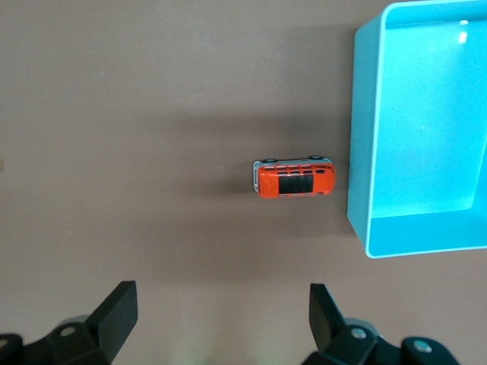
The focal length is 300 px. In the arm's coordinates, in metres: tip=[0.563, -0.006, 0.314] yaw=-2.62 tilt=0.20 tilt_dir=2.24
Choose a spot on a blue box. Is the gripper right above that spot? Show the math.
Blue box: at (418, 182)
Where the gripper would land: (230, 159)
Offset right in the picture: about 0.315 m
Offset up in the picture: about -0.045 m
Picture right, in the arm's axes = (cos(yaw), sin(yaw)) = (cos(-2.62), sin(-2.62)) = (-0.867, -0.498)
Picture up, in the arm's axes = (-sin(yaw), cos(yaw)) = (0.498, -0.867)
Move = offset right * picture right + offset up * picture up = 0.315 * (-0.867, -0.498) + (-0.045) * (0.498, -0.867) = (-0.296, -0.118) m
Target = tip + move = (0.563, -0.006) + (-0.296, -0.118) = (0.267, -0.124) m
Length of the move = sqrt((-0.296)^2 + (-0.118)^2) = 0.319 m
Lined up (within 0.02 m)? 0.319 >= 0.02, so no
